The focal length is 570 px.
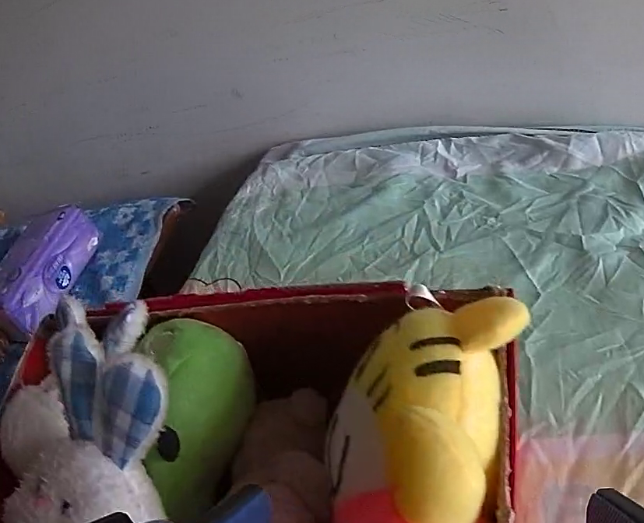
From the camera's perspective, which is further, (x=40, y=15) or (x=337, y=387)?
(x=40, y=15)

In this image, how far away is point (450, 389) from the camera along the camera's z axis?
203mm

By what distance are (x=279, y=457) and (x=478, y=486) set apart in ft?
0.395

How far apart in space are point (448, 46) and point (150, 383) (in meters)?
0.471

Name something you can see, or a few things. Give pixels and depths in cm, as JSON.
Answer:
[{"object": "plain white wall", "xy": [434, 2], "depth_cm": 52.8}, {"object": "bed", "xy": [589, 251], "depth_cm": 43.4}]

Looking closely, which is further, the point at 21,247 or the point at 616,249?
the point at 21,247

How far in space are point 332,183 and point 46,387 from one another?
0.379 metres

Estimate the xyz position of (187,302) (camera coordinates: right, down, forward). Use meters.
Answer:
(-0.076, 0.021, 0.319)

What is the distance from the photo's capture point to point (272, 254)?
0.541 m

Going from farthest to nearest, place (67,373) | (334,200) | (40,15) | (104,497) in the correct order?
(40,15), (334,200), (67,373), (104,497)

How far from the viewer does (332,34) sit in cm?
58.4

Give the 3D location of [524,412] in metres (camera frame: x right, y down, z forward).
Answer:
(0.130, 0.097, 0.352)

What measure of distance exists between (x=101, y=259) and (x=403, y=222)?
355 millimetres

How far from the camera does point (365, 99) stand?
0.626 metres

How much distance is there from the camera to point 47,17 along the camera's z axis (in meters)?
0.645

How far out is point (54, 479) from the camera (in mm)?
216

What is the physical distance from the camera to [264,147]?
71.0 centimetres

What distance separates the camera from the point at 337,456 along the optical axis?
23.2cm
